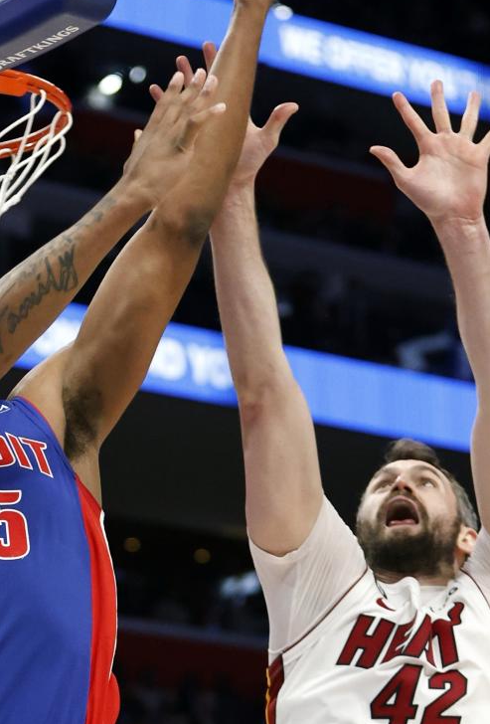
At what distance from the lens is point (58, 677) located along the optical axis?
325cm

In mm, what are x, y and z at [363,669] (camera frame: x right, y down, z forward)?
(239, 622, 3713)

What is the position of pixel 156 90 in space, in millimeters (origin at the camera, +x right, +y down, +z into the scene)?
(-179, -548, 3738)

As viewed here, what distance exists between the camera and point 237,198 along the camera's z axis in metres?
4.05

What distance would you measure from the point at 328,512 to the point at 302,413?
0.22 meters

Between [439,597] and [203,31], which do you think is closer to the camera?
[439,597]

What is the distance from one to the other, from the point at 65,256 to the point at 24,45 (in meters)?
0.38

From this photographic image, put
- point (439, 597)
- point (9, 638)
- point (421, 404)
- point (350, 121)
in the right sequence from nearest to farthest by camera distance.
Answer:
point (9, 638) < point (439, 597) < point (421, 404) < point (350, 121)

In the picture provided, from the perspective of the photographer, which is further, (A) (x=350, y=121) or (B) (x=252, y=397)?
(A) (x=350, y=121)

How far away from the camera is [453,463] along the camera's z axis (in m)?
14.8

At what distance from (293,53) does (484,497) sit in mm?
13215

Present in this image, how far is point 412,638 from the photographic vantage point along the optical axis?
3750 mm

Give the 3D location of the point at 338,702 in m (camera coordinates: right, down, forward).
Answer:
(0.19, 0.68, 3.69)

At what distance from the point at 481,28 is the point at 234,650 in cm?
750

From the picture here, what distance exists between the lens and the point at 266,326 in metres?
3.95

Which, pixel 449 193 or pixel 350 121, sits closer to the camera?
pixel 449 193

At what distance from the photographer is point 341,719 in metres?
3.66

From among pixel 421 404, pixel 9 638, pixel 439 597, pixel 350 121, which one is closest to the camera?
pixel 9 638

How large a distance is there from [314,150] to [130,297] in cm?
1544

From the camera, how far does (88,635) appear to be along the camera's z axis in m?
3.32

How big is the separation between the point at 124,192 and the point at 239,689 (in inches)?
547

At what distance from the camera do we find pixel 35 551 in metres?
3.33

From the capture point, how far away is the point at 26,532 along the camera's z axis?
3.35 metres
